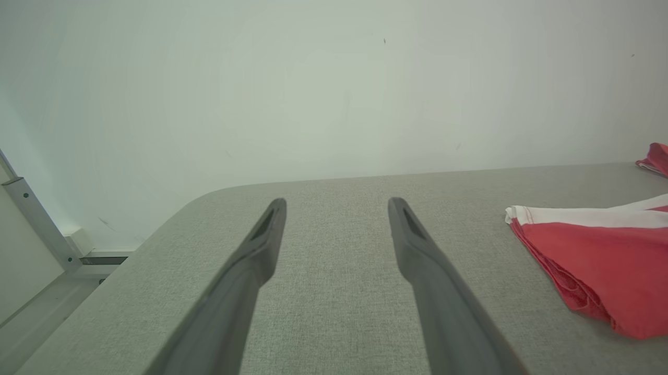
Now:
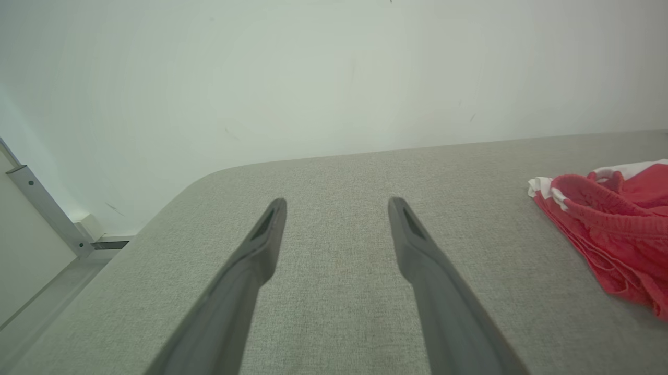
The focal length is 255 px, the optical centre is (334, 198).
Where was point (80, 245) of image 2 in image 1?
[69, 259]
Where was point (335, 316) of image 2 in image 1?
[330, 329]
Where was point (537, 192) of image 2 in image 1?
[513, 219]
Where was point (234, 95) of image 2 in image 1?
[235, 119]
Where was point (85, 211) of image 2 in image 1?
[77, 225]
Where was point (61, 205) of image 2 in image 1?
[52, 218]
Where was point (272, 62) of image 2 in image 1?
[273, 91]
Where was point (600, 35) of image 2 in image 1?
[571, 77]
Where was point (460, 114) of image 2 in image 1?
[445, 144]
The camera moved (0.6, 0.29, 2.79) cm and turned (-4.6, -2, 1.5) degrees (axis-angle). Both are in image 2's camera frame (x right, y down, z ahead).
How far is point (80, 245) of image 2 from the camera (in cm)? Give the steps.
Same point in image 1: (69, 259)
Lens distortion: too large to triangulate
Depth ≈ 77.3 cm
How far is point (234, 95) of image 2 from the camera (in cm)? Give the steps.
Same point in image 1: (235, 119)
Lens distortion: small
With the camera's turn undone = (235, 119) rotated by (4.6, 2, -1.5) degrees = (240, 100)
Disparity in x = 240 - 234 = 6 px, too small to triangulate
Depth ≈ 61.7 cm
